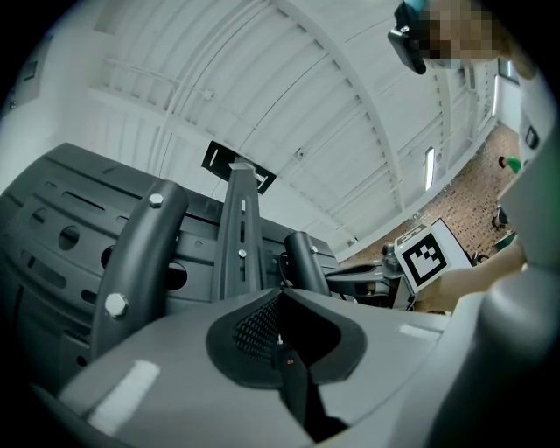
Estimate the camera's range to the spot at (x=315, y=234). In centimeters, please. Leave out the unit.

286.7

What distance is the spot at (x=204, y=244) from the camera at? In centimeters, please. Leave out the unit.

15.5

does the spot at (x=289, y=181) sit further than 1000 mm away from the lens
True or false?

True

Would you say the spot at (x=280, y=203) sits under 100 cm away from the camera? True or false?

False

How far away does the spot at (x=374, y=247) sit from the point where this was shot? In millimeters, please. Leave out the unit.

2858

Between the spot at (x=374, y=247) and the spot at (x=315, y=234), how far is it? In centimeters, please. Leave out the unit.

163.2

